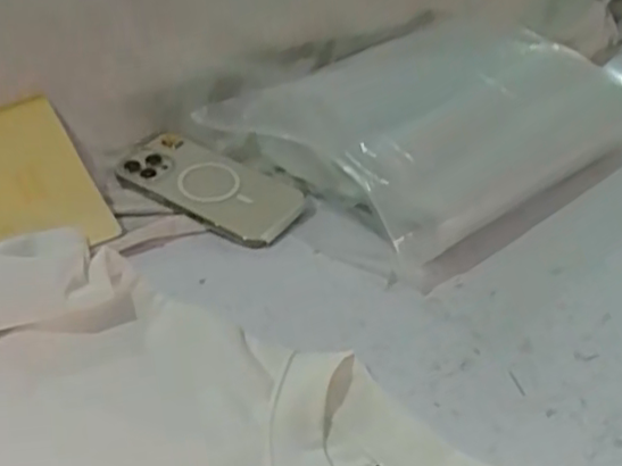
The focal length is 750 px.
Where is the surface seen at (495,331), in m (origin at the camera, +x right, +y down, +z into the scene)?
(0.126, 0.067, 0.524)

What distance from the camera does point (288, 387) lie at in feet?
1.51

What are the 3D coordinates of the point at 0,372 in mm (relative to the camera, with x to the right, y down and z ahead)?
(-195, 88, 464)

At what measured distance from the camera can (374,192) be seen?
546 millimetres

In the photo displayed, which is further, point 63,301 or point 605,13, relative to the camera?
point 605,13

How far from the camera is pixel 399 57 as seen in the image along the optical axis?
0.78m

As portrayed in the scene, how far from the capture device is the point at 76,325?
1.639 feet

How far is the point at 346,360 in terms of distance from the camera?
0.47 metres

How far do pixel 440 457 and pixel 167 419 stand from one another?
15.8 centimetres

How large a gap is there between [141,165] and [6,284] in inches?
7.48

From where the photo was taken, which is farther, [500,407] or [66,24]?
[66,24]

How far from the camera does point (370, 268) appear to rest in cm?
57.9

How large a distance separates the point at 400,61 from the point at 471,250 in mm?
267

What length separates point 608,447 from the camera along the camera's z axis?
44.2 centimetres

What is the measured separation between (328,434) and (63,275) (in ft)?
0.70

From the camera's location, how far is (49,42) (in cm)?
56.3

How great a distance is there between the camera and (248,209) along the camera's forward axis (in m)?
0.62

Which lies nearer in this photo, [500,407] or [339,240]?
[500,407]

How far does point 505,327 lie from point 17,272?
0.34 metres

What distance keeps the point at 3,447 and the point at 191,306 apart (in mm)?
163

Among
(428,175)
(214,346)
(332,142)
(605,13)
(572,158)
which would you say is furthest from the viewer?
(605,13)

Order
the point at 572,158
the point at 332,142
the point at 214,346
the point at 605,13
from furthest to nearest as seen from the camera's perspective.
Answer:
1. the point at 605,13
2. the point at 332,142
3. the point at 572,158
4. the point at 214,346

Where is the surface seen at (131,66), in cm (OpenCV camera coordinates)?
(-14.9, -13.8, 61.8)
